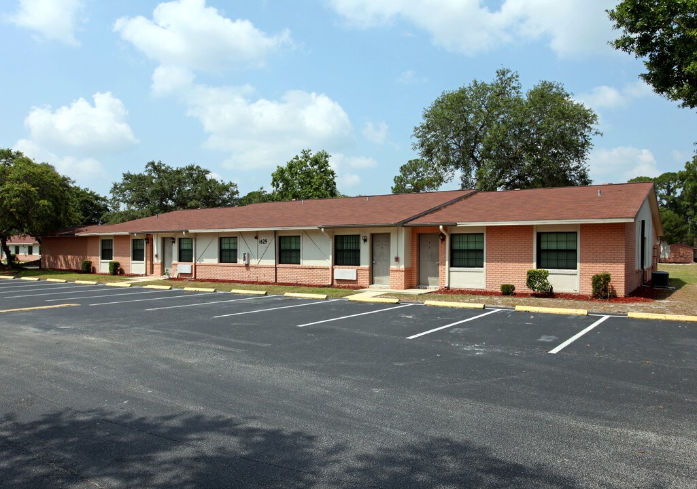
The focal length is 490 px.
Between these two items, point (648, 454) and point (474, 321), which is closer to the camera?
point (648, 454)

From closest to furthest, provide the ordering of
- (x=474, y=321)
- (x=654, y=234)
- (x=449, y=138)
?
1. (x=474, y=321)
2. (x=654, y=234)
3. (x=449, y=138)

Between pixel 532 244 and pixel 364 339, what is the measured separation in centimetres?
1008

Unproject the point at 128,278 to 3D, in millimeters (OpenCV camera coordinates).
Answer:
(-12208, 1909, 27234)

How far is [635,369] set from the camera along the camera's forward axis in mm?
7395

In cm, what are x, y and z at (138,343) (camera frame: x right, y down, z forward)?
(-403, 191, 940)

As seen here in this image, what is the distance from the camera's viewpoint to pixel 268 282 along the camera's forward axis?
23562 mm

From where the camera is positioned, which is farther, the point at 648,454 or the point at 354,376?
the point at 354,376

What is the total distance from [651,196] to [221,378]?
20.7m

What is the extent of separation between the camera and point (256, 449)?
449cm

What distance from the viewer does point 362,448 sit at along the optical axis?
4520mm

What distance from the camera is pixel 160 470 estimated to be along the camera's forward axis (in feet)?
13.4

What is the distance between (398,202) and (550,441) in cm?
1988

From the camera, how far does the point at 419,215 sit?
20203mm

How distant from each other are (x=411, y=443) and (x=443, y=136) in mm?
42071

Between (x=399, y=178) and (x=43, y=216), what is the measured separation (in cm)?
4942

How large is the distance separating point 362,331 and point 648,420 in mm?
6259

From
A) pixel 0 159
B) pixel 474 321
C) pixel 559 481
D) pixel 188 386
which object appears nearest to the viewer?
pixel 559 481

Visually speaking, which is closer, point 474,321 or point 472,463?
point 472,463

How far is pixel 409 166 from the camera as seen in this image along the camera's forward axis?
70.2m

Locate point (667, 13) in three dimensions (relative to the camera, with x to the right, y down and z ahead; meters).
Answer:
(8.99, -6.51, 13.81)

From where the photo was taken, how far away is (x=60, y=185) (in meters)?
35.5

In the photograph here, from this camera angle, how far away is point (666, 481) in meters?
3.88
